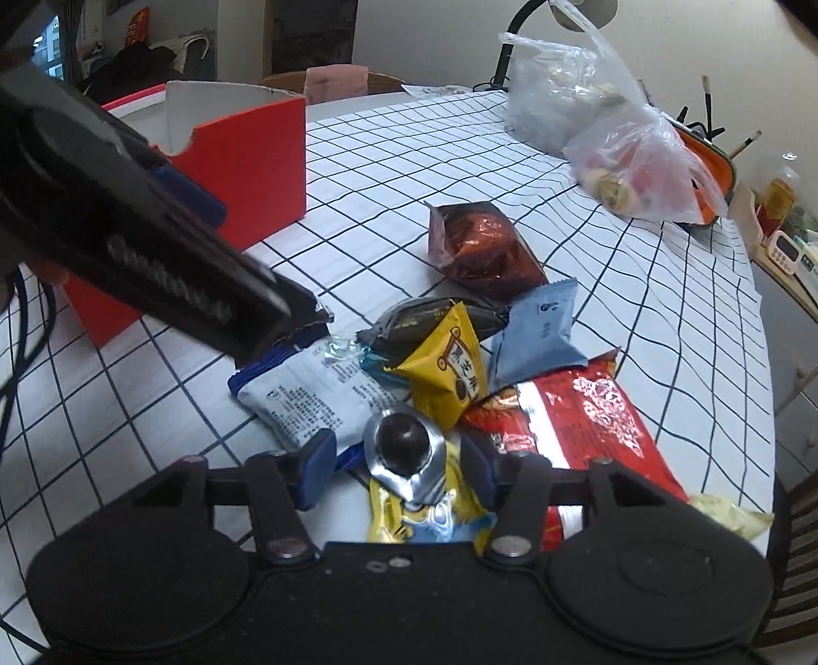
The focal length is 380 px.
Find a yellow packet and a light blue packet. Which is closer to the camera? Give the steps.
Yellow packet: pixel (445, 369), depth ≈ 16.9 cm
Light blue packet: pixel (537, 327), depth ≈ 20.7 cm
Depths: 16.9 < 20.7
Answer: yellow packet
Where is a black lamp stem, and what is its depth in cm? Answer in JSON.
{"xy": [507, 49], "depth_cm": 65.0}
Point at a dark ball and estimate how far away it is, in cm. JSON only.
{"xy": [403, 445], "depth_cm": 16.1}
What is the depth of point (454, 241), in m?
0.221
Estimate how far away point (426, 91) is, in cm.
72.1
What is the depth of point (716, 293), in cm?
34.3
